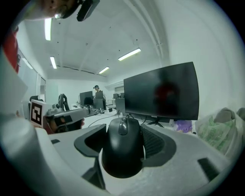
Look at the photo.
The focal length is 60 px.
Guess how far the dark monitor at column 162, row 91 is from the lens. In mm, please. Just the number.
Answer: 363
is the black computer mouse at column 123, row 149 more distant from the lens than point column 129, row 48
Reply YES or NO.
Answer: NO
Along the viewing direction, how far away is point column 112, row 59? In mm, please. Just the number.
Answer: 3516
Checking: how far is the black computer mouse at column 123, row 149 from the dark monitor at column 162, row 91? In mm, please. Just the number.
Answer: 422
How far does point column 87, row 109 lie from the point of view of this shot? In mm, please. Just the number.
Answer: 158
